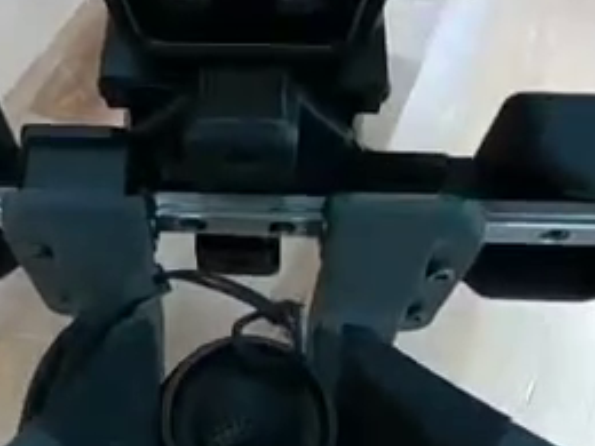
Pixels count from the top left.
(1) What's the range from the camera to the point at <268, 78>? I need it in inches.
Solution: 5.8 in.
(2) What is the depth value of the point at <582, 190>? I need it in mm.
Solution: 155 mm.
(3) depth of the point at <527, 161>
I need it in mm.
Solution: 157 mm.
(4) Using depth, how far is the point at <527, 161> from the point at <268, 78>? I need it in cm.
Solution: 5.5 cm.
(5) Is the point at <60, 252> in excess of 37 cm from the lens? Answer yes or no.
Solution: No.
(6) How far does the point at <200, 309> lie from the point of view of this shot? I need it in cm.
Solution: 23.2 cm.
